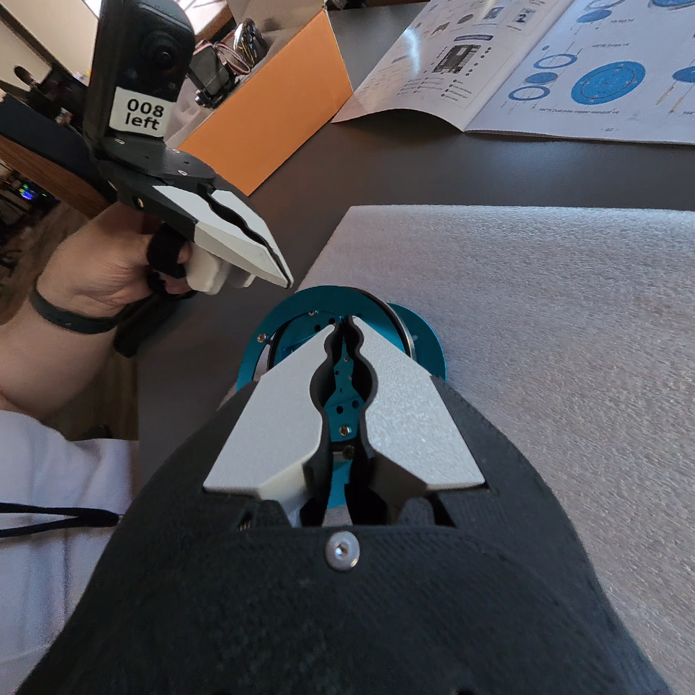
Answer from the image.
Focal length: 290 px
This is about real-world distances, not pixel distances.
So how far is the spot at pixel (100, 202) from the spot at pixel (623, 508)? 2.823 meters
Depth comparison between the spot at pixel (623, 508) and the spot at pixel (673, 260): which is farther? The spot at pixel (673, 260)
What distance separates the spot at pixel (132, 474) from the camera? 0.256 meters
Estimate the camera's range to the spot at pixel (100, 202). 2.005 meters
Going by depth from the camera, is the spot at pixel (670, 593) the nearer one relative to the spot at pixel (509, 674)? No
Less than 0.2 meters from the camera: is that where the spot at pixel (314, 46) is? No
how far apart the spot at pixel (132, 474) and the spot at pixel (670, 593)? 0.339 meters
